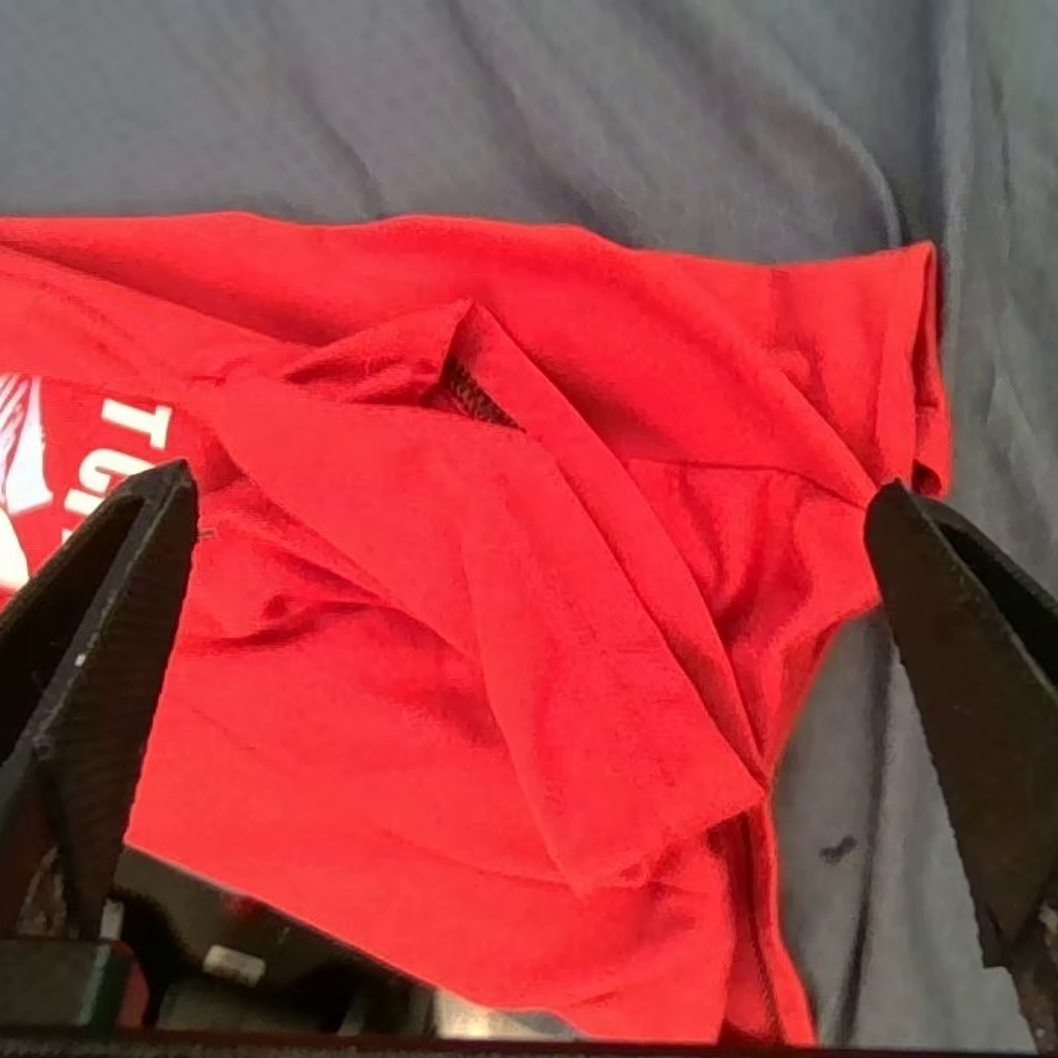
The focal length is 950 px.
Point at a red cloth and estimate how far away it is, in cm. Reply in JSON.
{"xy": [544, 435], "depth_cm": 23.3}
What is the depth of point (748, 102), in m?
0.250
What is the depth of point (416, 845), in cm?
26.4
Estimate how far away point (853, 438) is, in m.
0.215
